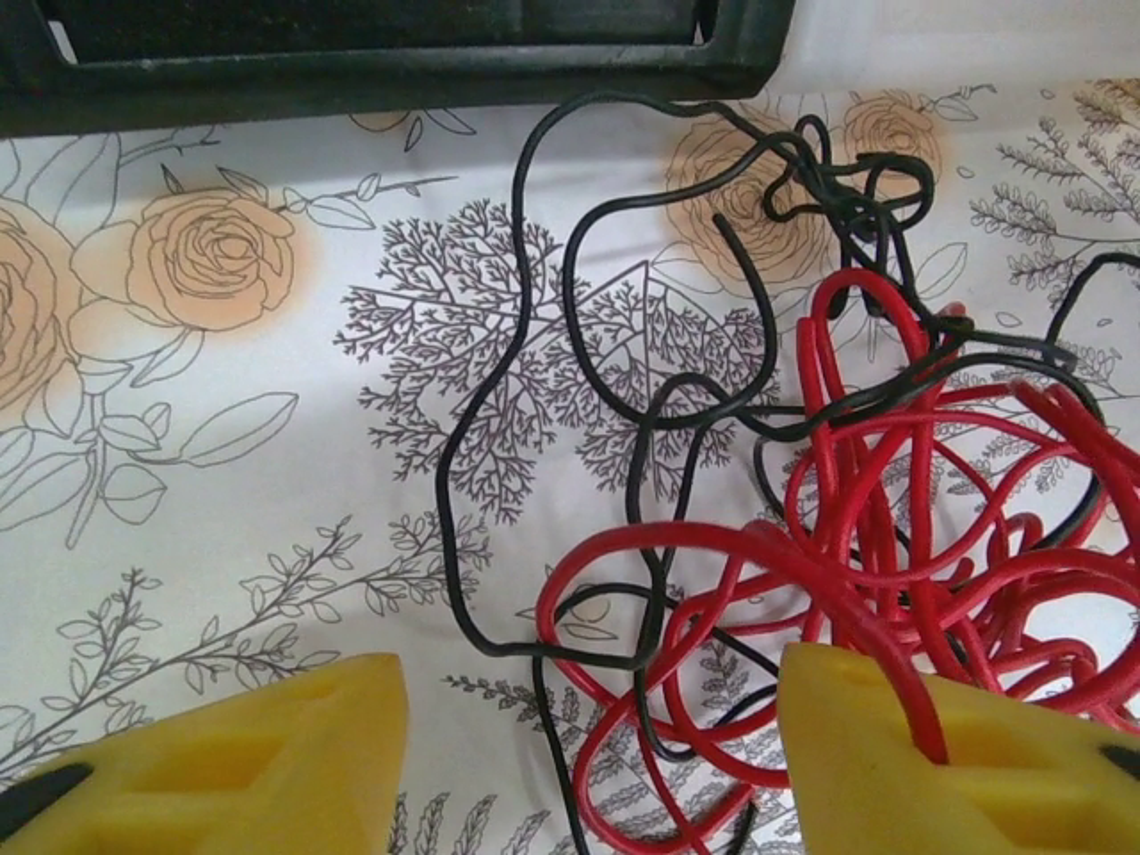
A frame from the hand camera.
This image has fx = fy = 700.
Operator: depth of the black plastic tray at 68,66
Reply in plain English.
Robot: Measured from the camera, the black plastic tray at 68,66 is 87 millimetres away.
